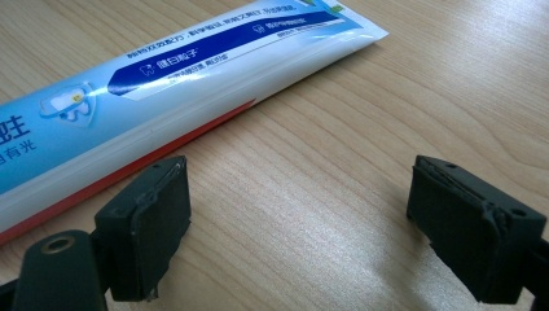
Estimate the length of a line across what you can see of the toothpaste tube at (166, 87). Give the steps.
Real span ≈ 3.6 cm
Edge pixels: (144, 47), (192, 136)
Span in pixels = √((192 − 144)² + (136 − 47)²) = 101 px
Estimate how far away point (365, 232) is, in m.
0.100
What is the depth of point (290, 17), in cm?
12.9
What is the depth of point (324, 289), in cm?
9.2
